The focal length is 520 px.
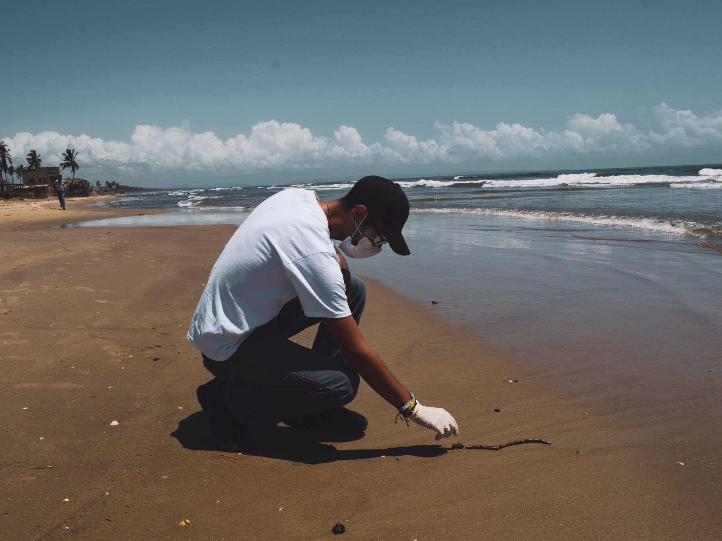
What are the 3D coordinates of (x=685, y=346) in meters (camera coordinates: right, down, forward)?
(2.21, 0.52, 3.53)

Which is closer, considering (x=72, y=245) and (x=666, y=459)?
(x=666, y=459)

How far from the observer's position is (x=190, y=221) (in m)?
16.9

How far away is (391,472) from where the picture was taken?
2150 mm

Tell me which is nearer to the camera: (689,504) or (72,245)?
(689,504)

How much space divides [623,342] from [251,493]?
2.83 metres

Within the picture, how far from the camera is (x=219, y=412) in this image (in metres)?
2.38

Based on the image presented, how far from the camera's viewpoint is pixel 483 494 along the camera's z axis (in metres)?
1.97

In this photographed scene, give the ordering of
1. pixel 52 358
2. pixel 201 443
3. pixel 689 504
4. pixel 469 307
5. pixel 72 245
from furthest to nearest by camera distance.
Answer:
pixel 72 245, pixel 469 307, pixel 52 358, pixel 201 443, pixel 689 504

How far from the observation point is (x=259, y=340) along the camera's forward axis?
222 centimetres

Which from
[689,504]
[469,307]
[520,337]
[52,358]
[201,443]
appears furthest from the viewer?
[469,307]

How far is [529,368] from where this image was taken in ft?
10.6

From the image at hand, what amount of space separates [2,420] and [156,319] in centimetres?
186

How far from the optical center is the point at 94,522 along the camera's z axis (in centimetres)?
180

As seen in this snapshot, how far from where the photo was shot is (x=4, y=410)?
8.36 ft

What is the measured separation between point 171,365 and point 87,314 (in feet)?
4.84

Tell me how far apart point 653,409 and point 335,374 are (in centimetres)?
165

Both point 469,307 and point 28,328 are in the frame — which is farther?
point 469,307

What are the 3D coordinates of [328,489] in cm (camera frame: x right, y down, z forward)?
(-13, 86, 203)

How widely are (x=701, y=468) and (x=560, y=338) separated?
1.72 metres

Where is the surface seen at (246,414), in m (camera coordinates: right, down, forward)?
(-0.52, 0.65, 2.34)

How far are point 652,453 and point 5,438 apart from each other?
283 cm

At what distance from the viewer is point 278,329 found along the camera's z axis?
2.43 meters
